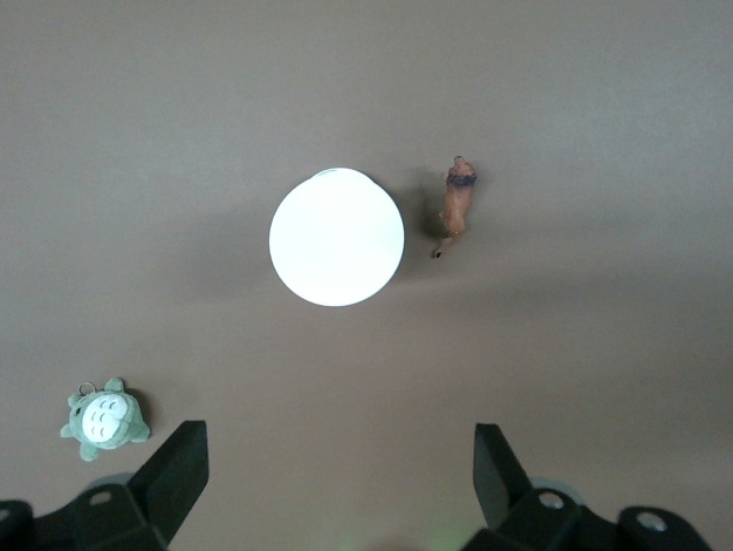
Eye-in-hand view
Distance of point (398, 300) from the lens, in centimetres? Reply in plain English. Seen from the camera, point (398, 300) lies at a depth of 62.7 centimetres.
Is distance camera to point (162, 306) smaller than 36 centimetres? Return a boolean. False
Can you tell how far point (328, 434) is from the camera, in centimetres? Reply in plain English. From where the picture was taken, point (328, 434) is about 66.7 centimetres away.
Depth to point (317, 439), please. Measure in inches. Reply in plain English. Point (317, 439) appears at a camera distance of 26.3 inches.
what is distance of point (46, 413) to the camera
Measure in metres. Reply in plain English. Along the camera's viewing axis, point (46, 413) is 0.665 metres out.
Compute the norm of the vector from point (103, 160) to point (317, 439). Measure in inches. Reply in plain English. The straight-line distance between point (103, 160) and point (317, 439) is 19.1 inches.
